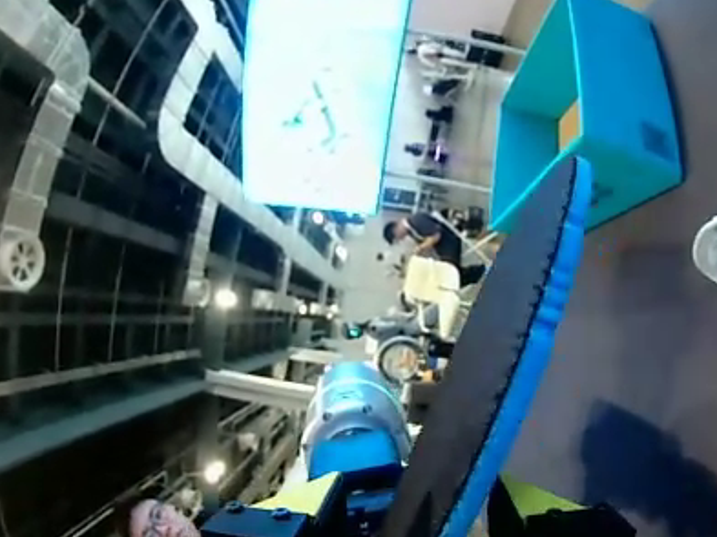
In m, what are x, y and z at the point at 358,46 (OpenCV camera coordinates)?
(-0.033, -0.867, 1.322)

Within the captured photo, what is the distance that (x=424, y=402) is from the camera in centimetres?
255.6

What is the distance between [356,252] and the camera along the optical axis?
7.301 metres

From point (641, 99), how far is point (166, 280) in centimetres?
600.7

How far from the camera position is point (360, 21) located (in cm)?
126.1

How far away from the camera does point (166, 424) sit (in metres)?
5.165

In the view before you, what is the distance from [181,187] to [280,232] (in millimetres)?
2469

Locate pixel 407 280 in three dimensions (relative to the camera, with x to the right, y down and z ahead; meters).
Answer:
(0.417, 0.099, 3.252)

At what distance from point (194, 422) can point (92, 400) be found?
6.941 feet

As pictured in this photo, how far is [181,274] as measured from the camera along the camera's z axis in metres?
5.652

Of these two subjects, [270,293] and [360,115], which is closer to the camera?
[360,115]

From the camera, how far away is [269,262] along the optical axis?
7545mm

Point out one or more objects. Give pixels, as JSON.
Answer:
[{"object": "insole", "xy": [495, 346]}]

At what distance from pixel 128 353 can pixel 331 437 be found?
566.0cm

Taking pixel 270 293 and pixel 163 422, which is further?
pixel 270 293

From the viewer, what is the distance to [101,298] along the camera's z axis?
4265 mm

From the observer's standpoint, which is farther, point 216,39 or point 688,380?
point 216,39

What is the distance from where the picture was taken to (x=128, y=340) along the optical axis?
475.3 centimetres
